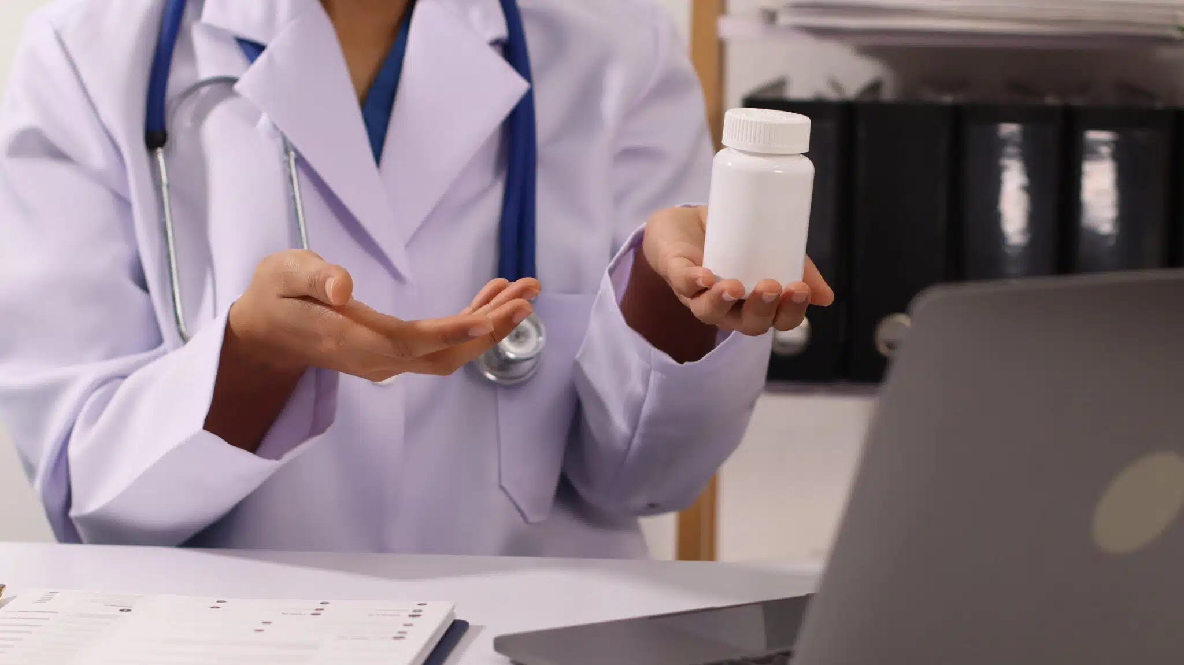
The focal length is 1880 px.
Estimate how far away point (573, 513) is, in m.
1.550
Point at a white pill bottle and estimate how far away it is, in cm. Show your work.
Position in the image: (760, 199)
Endpoints: (751, 294), (768, 109)
Apparent span = sqrt((768 - 751)**2 + (294 - 109)**2) = 186 px
Real span ~ 11.6 cm
Distance from the camera = focal length * real span / apparent span = 1880 * 11.6 / 186 = 117.2 cm
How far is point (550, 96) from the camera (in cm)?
154.3
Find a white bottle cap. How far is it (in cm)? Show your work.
Position in the image: (766, 132)
Endpoints: (724, 126), (809, 136)
Apparent span = sqrt((809 - 724)**2 + (136 - 126)**2) = 86 px
Real span ~ 5.3 cm
Distance from the camera = focal length * real span / apparent span = 1880 * 5.3 / 86 = 115.9 cm
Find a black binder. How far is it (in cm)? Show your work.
Position in the image: (822, 240)
Endpoints: (817, 380), (824, 103)
Apparent span = sqrt((824 - 817)**2 + (380 - 103)**2) = 277 px
Real span ~ 26.2 cm
Distance from the camera = focal length * real span / apparent span = 1880 * 26.2 / 277 = 177.8 cm
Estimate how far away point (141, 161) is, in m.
1.418
